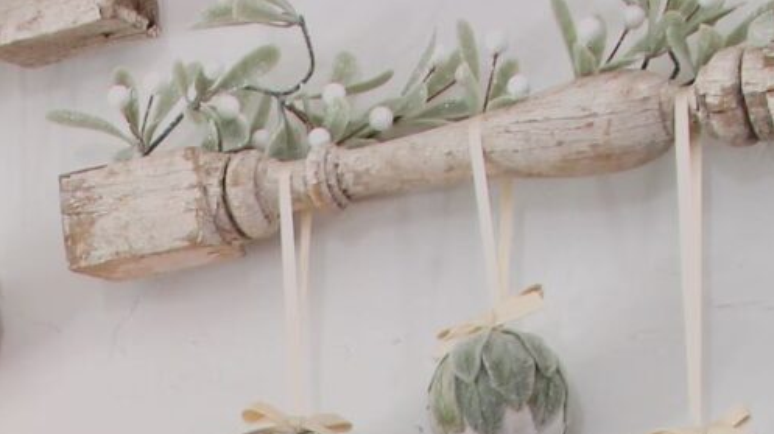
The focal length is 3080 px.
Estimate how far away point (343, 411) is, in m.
1.756
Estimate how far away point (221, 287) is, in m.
1.803
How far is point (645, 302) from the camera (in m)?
1.693
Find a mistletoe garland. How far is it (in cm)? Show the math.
Pixel: (307, 94)
Opposite edges: (49, 117), (522, 80)
Size in pixels = √((522 - 49)² + (117 - 80)²) = 474 px
Real size ≈ 27.1 cm
Depth = focal length × real size / size in pixels = 3080 × 27.1 / 474 = 176.1 cm
